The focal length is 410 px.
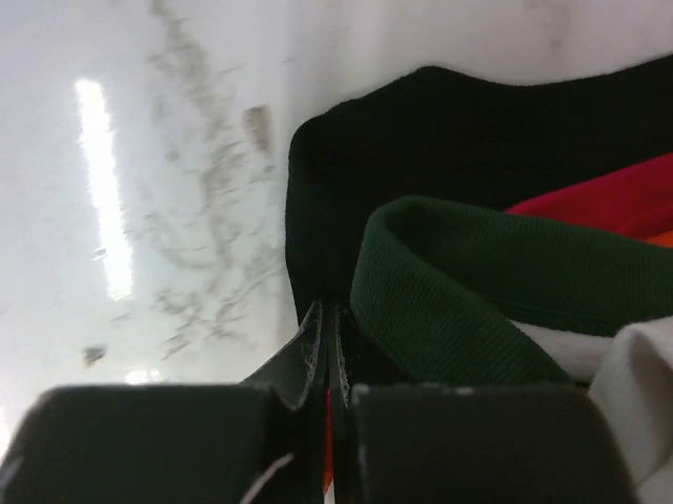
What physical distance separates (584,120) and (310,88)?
0.092 metres

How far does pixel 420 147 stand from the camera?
0.431ft

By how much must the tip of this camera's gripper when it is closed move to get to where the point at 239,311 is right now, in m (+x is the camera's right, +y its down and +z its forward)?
(-0.032, 0.000, -0.001)

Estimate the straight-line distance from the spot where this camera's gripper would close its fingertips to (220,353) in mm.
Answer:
45

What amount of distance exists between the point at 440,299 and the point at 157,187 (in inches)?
3.47

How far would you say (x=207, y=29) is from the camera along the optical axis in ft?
0.351

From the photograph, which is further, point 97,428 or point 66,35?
point 66,35

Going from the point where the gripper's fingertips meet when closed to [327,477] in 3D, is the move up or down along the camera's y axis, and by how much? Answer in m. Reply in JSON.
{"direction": "down", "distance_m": 0.021}

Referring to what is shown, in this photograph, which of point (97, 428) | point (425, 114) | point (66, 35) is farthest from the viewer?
point (425, 114)

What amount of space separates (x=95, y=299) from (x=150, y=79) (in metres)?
0.074

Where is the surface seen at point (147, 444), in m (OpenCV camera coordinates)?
(-0.014, 0.015, 0.031)

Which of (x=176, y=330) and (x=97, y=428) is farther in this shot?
(x=176, y=330)

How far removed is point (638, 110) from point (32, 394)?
0.236 m

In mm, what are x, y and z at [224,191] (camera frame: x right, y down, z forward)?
(-34, -19, 127)

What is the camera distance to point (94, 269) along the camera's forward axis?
0.131 m

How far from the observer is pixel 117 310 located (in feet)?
0.457

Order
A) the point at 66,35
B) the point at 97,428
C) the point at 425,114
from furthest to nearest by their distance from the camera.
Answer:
the point at 425,114 > the point at 66,35 > the point at 97,428

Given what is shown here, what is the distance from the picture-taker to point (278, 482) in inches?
1.72

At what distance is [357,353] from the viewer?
3.72 inches

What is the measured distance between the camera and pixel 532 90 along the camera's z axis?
0.130 meters

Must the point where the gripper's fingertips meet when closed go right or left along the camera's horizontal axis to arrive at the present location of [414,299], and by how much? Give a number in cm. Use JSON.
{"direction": "right", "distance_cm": 2.3}

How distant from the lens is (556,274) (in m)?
0.130

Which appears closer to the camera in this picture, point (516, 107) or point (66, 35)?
point (66, 35)

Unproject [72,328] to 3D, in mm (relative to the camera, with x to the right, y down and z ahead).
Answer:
(-90, 26, 139)

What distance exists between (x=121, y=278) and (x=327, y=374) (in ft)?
0.285

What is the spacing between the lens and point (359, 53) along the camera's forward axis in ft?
0.381

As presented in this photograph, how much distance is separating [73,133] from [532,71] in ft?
0.449
